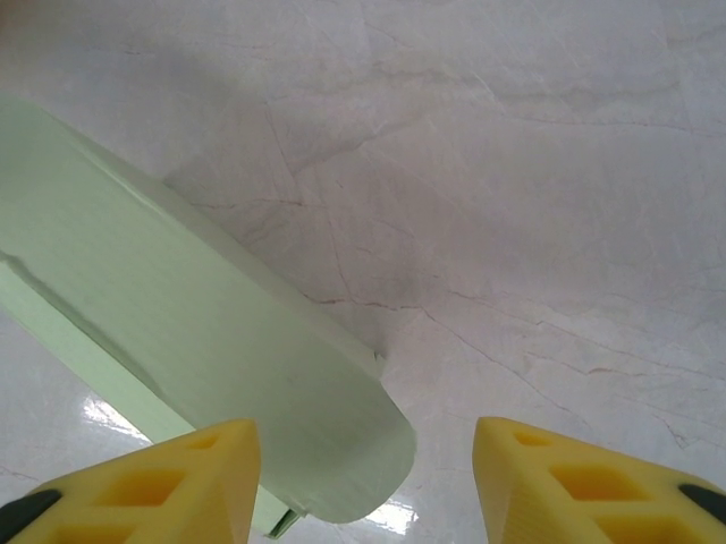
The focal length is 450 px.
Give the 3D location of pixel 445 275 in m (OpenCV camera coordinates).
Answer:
(0.045, 0.001, 0.229)

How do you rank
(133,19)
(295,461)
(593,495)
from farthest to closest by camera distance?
1. (133,19)
2. (295,461)
3. (593,495)

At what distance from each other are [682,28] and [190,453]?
11.40 inches

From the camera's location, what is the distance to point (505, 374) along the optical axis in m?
0.225

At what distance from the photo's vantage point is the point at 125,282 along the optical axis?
0.417 feet

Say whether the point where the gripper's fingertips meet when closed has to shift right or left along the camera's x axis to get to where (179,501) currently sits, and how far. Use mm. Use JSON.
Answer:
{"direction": "left", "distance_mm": 26}

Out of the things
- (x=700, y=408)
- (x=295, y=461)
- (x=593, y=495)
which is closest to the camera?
(x=593, y=495)

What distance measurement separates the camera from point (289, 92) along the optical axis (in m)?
0.237

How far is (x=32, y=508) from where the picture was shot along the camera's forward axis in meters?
0.060

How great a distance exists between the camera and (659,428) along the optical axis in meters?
0.220

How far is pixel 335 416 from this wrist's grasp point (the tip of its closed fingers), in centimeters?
3.2

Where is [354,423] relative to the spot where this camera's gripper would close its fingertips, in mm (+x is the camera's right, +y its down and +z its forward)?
(-2, 7, 31)

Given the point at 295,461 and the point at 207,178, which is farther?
the point at 207,178

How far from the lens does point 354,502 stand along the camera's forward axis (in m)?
0.122

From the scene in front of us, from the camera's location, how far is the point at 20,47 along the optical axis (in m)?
0.247

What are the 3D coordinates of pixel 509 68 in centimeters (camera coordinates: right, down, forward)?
(7.9, -10.6, 23.0)

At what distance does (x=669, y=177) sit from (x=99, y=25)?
315mm

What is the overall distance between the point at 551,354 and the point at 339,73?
0.182 m

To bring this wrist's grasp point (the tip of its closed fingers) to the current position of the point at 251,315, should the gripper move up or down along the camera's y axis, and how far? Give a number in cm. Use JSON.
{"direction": "up", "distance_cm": 2.3}

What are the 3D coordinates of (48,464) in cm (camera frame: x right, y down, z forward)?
(-16.8, 10.3, 23.9)

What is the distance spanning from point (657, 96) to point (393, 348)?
7.32 inches

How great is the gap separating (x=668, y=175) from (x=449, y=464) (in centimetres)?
18.4

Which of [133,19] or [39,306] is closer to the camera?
[39,306]

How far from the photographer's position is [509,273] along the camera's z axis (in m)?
0.227

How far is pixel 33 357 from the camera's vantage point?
0.241 meters

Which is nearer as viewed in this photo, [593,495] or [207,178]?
[593,495]

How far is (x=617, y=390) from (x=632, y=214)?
0.292ft
